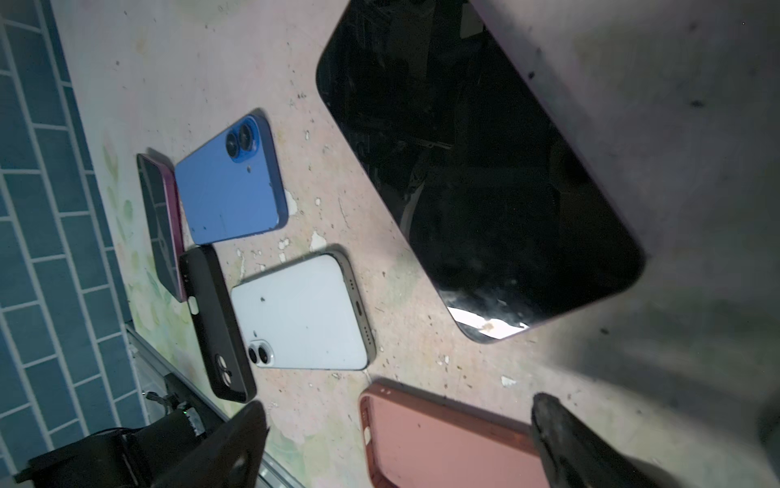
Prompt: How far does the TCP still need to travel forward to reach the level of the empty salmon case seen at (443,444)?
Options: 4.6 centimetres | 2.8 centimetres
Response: 2.8 centimetres

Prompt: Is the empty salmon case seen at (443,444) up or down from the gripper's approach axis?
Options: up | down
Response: down

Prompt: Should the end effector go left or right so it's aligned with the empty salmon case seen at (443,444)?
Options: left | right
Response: right

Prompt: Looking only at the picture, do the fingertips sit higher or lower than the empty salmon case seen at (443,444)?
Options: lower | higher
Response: higher

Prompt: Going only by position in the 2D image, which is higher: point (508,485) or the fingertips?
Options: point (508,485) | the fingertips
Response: the fingertips

